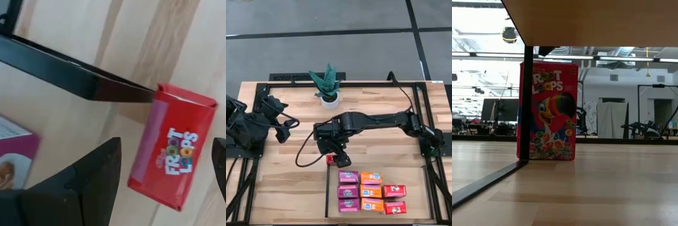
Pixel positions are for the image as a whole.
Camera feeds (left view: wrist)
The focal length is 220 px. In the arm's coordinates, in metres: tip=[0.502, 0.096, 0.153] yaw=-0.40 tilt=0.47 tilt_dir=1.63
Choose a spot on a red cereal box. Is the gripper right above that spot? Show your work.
Red cereal box: at (173, 149)
Going straight down, the gripper lands at: (174, 142)
Error right in the picture ≈ 0.000 m
Error up in the picture ≈ -0.004 m
Picture right, in the arm's axes = (cos(yaw), sin(yaw)) = (cos(-0.40), sin(-0.40)) = (0.921, -0.389)
Picture up, in the arm's axes = (-sin(yaw), cos(yaw)) = (0.389, 0.921)
Move = error right · picture right + error up · picture up = 0.000 · (0.921, -0.389) + (-0.004) · (0.389, 0.921) = (-0.002, -0.004) m
Target = tip + move = (0.502, 0.096) + (-0.002, -0.004) = (0.500, 0.092) m
Distance to move = √((-0.002)² + (-0.004)²) = 0.004 m
Lined up (within 0.02 m)? 0.004 < 0.02, so yes
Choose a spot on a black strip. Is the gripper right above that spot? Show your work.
Black strip: at (29, 61)
Going straight down, the gripper lands at: (174, 142)
Error right in the picture ≈ -0.062 m
Error up in the picture ≈ 0.040 m
Picture right, in the arm's axes = (cos(yaw), sin(yaw)) = (cos(-0.40), sin(-0.40)) = (0.921, -0.389)
Picture up, in the arm's axes = (-sin(yaw), cos(yaw)) = (0.389, 0.921)
Move = error right · picture right + error up · picture up = -0.062 · (0.921, -0.389) + 0.040 · (0.389, 0.921) = (-0.042, 0.061) m
Target = tip + move = (0.502, 0.096) + (-0.042, 0.061) = (0.460, 0.157) m
Distance to move = √((-0.042)² + 0.061²) = 0.074 m
Lined up (within 0.02 m)? 0.074 ≥ 0.02, so no
